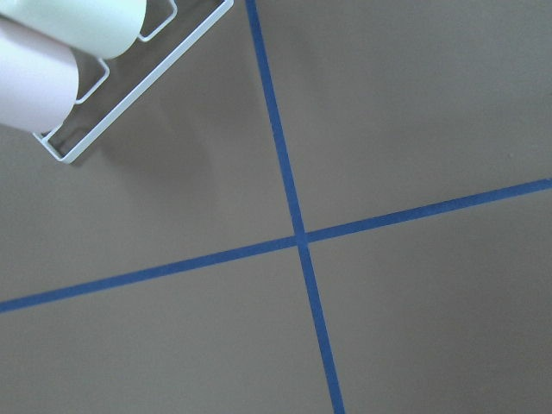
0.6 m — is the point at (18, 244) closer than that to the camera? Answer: Yes
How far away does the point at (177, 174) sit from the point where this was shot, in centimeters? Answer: 38.1 cm
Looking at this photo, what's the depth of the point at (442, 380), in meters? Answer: 0.357 m
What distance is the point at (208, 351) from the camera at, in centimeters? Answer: 36.8 cm
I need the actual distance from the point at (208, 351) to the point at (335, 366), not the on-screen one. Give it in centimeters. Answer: 11.6 cm
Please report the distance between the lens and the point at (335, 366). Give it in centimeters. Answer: 36.2 cm
